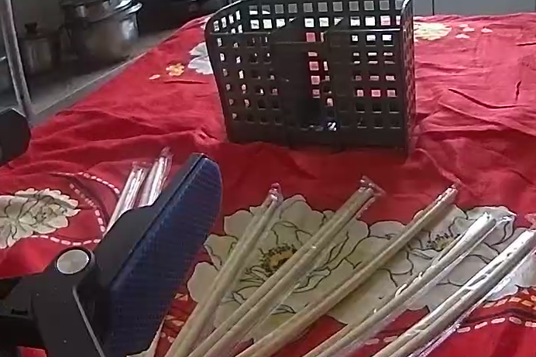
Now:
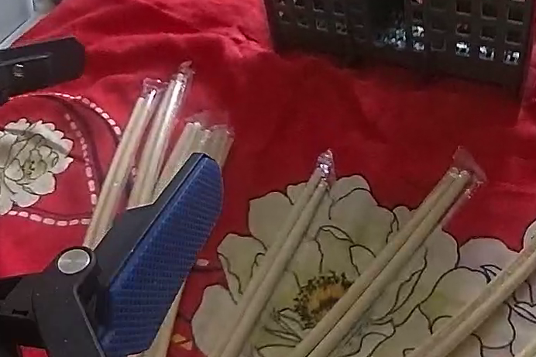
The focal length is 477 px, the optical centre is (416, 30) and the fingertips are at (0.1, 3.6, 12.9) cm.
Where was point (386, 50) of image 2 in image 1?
[310, 133]
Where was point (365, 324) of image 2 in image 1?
[309, 271]
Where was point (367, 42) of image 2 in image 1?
[296, 129]
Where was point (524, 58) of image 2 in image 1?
[405, 125]
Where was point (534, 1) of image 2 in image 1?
[405, 83]
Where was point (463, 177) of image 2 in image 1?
[369, 192]
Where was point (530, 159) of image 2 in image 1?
[414, 180]
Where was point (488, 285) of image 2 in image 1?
[390, 241]
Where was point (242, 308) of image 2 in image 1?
[222, 271]
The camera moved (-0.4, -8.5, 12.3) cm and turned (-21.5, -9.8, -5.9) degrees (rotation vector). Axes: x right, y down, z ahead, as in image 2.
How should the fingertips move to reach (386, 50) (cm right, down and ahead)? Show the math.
Match in image 1: (310, 133)
Lens distortion: small
Corrected for the turn = (310, 133) rotated by (21.5, 9.8, 5.9) degrees = (394, -56)
Shift in y = -56 - 50 = -106 px
Pixels from centre = -56 - 30 = -86 px
Depth = (focal length · move down - pixels from centre · move ahead) / shift = (477 · (-8.5) - (-86) · 12.3) / (-106) = (-4054.5 - (-1057.8)) / (-106) = -2996.7 / (-106) = 28.3 cm
Right of the camera = (x - centre x) · depth / focal length = (386 - 416) · 28.3 / 477 = -1.8 cm
Down from the camera = (y - centre y) · depth / focal length = (50 - 30) · 28.3 / 477 = 1.2 cm
Offset = (right, down, depth) - fingertips = (-1.8, 1.2, 28.3) - (0.1, 3.6, 12.9) = (-1.9, -2.4, 15.4) cm
Between the fingers? no
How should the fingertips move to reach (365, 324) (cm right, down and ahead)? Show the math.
Match in image 1: (309, 271)
Lens distortion: large, but it mostly cancels out here
Corrected for the turn = (309, 271) rotated by (21.5, 9.8, 5.9) degrees = (387, 65)
Shift in y = 65 - 324 = -259 px
Pixels from centre = 65 - 30 = 35 px
Depth = (focal length · move down - pixels from centre · move ahead) / shift = (477 · (-8.5) - 35 · 12.3) / (-259) = (-4054.5 - 430.5) / (-259) = -4485 / (-259) = 17.3 cm
Right of the camera ≈ -2.2 cm
Down from the camera ≈ 12.4 cm
Offset = (right, down, depth) - fingertips = (-2.2, 12.4, 17.3) - (0.1, 3.6, 12.9) = (-2.3, 8.8, 4.4) cm
Between the fingers? no
